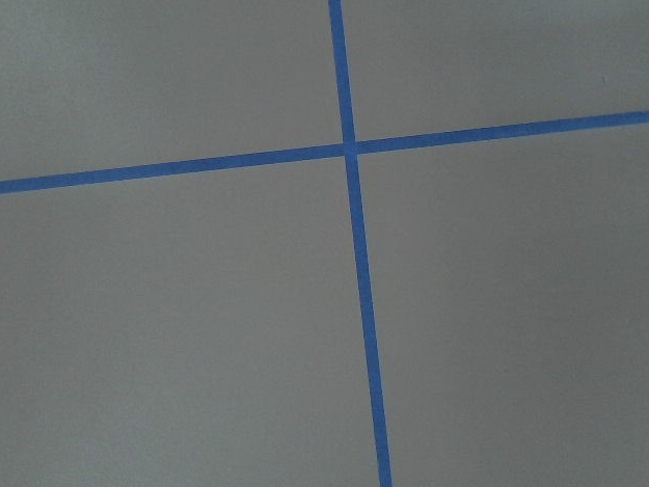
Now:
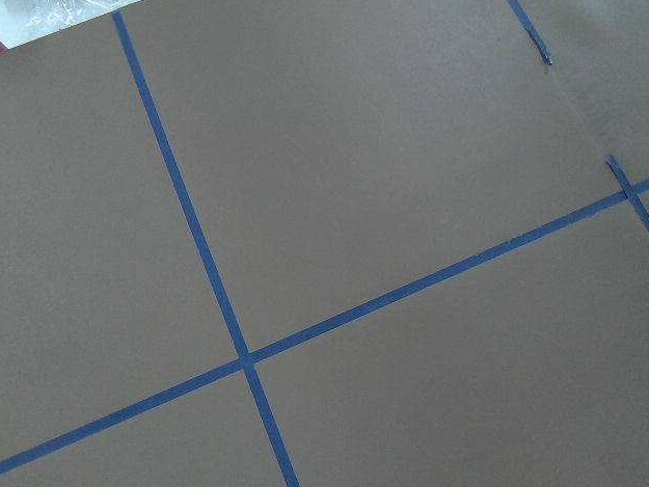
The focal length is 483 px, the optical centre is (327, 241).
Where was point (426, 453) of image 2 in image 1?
[510, 300]
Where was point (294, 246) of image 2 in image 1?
[439, 36]
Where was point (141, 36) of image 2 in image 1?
out of view
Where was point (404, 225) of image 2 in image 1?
[574, 51]
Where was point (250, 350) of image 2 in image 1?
[357, 139]
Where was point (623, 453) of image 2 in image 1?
out of view
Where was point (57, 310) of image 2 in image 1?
[156, 30]
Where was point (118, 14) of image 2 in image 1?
out of view
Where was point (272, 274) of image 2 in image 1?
[405, 62]
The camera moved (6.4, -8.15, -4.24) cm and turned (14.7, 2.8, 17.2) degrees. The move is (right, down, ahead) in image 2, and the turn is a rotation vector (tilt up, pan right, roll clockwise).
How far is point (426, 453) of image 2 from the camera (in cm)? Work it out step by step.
Match in image 1: (510, 300)
Lens distortion: small
Corrected for the turn = (510, 300) rotated by (-14.7, -2.8, -17.2) degrees = (521, 371)
Disparity in x = 521 - 426 = 95 px
Pixels from centre = 521 - 327 = 194 px
Depth = (focal length * move right - pixels from centre * move ahead) / disparity = (483 * 6.4 - 194 * (-4.24)) / 95 = (3091.2 - (-822.56)) / 95 = 3913.76 / 95 = 41.2 cm
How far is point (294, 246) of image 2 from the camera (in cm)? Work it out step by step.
Match in image 1: (439, 36)
Lens distortion: small
Corrected for the turn = (439, 36) rotated by (-14.7, -2.8, -17.2) degrees = (365, 152)
Disparity in y = 152 - 246 = -94 px
Pixels from centre = 152 - 241 = -89 px
Depth = (focal length * move down - pixels from centre * move ahead) / disparity = (483 * (-8.15) - (-89) * (-4.24)) / (-94) = (-3936.45 - 377.36) / (-94) = -4313.81 / (-94) = 45.9 cm
